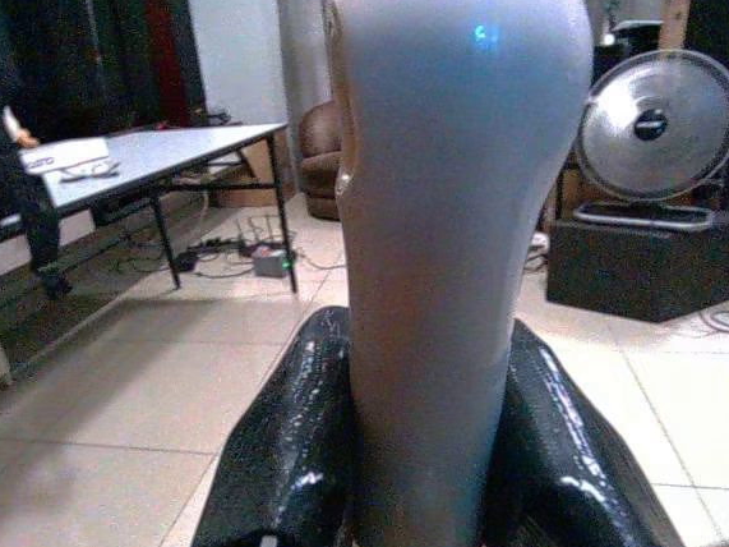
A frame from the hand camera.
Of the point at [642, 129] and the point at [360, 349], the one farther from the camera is the point at [642, 129].
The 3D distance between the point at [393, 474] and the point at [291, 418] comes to 15 millimetres.
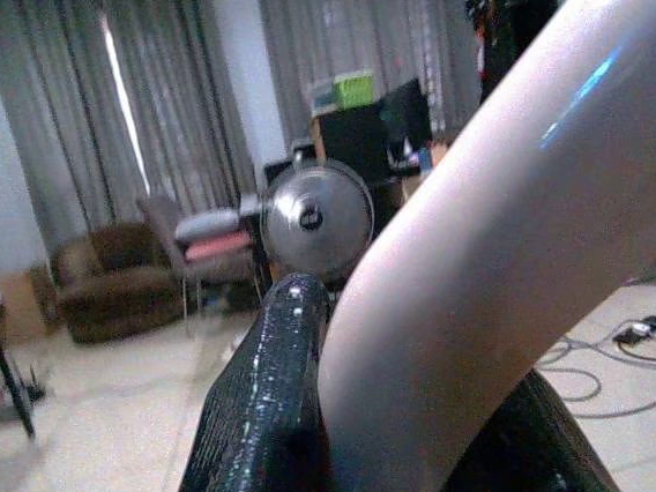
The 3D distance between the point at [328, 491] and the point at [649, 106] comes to 65 millimetres.
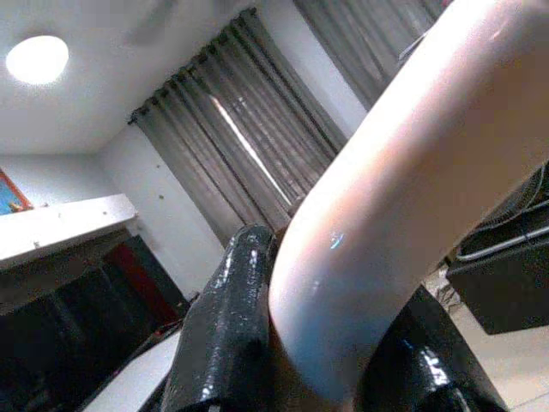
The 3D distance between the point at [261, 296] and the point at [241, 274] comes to 6 millimetres.
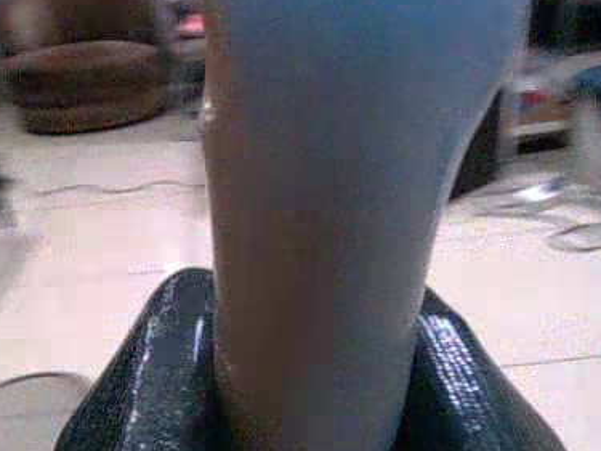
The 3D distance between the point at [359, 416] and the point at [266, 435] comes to 9 millimetres.
